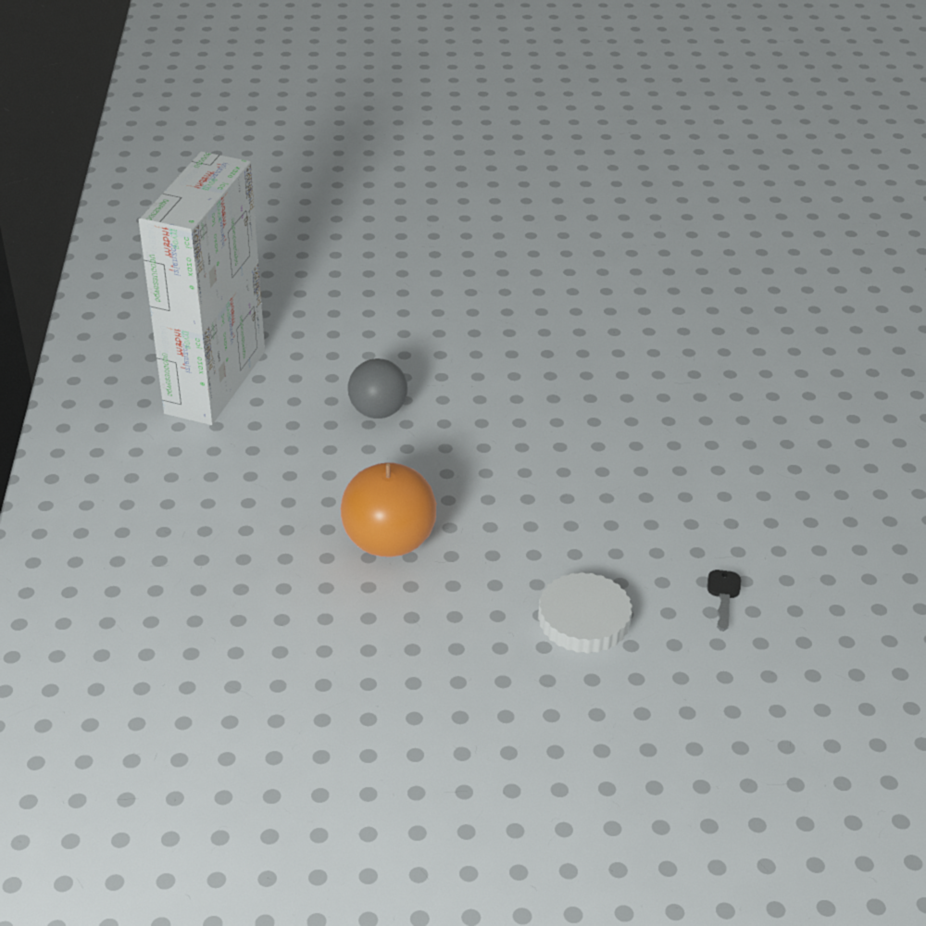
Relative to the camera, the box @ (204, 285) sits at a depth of 42 inches.
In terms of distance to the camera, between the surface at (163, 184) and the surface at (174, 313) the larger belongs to the surface at (163, 184).
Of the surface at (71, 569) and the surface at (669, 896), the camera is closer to the surface at (669, 896).
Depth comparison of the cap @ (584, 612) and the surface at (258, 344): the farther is the surface at (258, 344).
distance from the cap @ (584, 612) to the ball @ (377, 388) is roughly 9 inches
